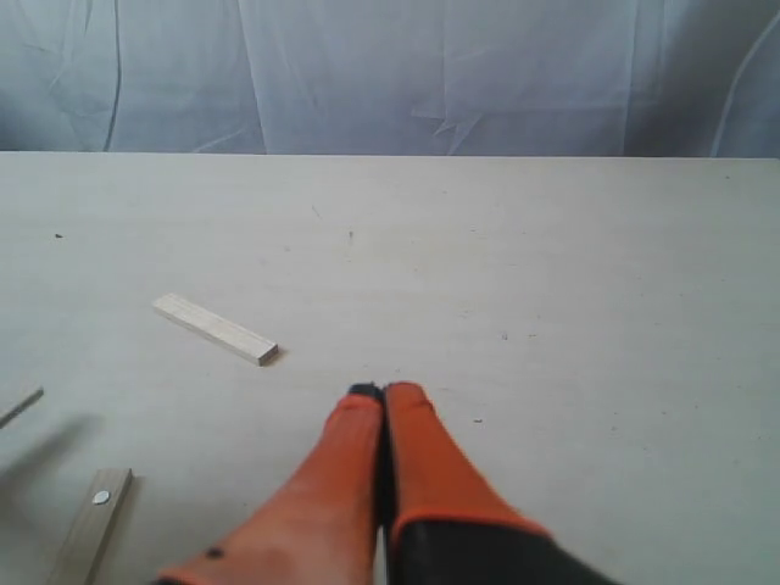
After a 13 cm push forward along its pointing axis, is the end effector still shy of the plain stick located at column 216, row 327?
yes

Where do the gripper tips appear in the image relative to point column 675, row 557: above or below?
above

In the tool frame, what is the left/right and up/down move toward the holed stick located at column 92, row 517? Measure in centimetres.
14.6 cm left, 15.1 cm down

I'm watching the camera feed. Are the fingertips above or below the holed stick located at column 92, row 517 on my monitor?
above

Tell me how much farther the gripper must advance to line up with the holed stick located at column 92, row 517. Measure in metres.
0.141 m

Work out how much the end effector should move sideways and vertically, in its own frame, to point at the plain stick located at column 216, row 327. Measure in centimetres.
11.5 cm left, 11.1 cm down

